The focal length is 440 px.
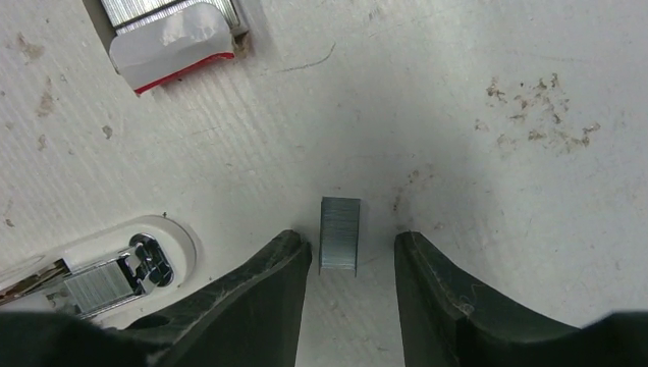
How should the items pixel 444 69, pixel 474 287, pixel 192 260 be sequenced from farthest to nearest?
pixel 192 260 > pixel 444 69 > pixel 474 287

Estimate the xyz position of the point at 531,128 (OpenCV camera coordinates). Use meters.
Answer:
(0.066, -0.017, 0.135)

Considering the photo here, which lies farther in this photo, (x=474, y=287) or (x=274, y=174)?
(x=274, y=174)

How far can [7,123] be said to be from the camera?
0.490ft

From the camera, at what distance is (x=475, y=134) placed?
0.137 m

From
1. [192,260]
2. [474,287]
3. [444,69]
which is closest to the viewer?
[474,287]

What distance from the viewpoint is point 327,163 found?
144 millimetres

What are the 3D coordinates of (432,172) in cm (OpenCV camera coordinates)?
(3.5, -0.3, 14.2)

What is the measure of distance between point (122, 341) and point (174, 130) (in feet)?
0.371

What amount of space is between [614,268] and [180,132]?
6.05 inches

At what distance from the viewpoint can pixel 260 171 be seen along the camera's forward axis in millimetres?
147

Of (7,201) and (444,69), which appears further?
(7,201)

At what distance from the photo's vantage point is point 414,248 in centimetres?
11.7

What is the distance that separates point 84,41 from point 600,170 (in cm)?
16.8

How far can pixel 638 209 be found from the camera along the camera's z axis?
0.139m

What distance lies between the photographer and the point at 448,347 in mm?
67

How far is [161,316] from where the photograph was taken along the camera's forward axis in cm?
7.7

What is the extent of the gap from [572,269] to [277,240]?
10.2cm

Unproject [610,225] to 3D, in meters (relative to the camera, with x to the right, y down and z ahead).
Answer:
(0.097, 0.014, 0.141)

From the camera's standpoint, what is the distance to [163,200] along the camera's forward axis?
0.152 m

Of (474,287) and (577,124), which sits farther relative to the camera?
(577,124)

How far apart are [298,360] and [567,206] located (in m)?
0.110

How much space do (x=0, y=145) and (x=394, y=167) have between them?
5.08 inches
